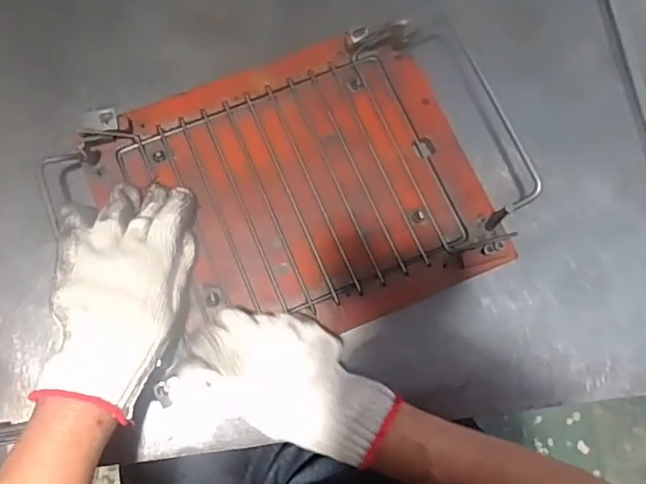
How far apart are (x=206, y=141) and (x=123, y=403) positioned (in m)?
0.225

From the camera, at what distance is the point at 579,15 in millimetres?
531

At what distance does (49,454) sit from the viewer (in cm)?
31.3

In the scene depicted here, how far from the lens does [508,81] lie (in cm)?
50.5

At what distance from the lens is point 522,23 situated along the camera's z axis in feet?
1.721

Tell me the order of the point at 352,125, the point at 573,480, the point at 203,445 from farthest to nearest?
the point at 352,125
the point at 203,445
the point at 573,480

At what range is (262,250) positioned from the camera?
45.0 centimetres

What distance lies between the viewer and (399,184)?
47.1 centimetres

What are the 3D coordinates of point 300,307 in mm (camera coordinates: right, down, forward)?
(-19, 52, 440)

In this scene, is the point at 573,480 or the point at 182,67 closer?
the point at 573,480

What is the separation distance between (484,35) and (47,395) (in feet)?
1.524

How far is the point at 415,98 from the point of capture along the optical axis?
0.490m

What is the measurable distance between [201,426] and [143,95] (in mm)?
285

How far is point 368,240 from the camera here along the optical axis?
0.456 m

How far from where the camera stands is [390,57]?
1.637 ft

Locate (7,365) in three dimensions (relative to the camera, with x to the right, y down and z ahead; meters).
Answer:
(-0.250, 0.098, 0.425)

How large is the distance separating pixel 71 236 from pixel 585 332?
15.98 inches

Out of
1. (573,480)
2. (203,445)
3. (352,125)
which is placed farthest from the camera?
(352,125)

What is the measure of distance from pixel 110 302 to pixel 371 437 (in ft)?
0.646

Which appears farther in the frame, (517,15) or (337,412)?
(517,15)

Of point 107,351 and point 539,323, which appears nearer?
point 107,351

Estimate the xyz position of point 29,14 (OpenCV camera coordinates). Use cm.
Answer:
(-27.5, -21.4, 50.5)

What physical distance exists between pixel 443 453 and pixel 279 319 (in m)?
0.139
